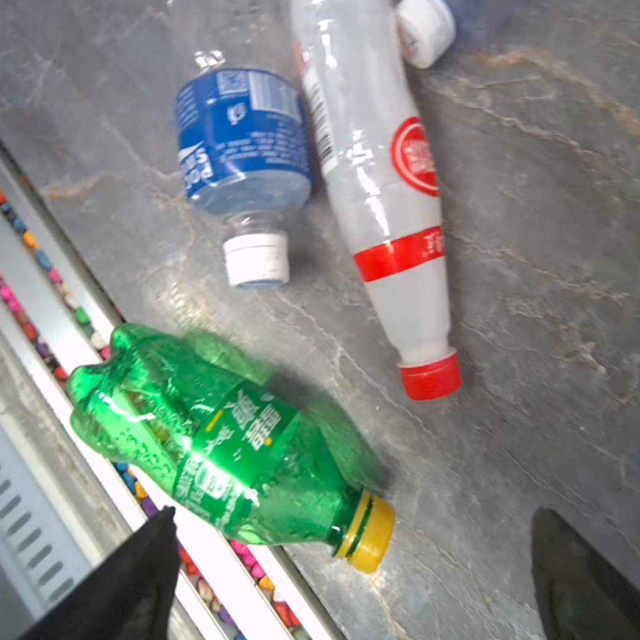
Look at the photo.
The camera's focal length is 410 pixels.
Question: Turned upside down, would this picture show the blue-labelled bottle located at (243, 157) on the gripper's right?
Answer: yes

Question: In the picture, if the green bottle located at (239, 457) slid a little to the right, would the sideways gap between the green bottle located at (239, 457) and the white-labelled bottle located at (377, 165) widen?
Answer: no

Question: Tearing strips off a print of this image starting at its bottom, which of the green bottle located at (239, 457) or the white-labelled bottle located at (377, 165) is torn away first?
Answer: the green bottle

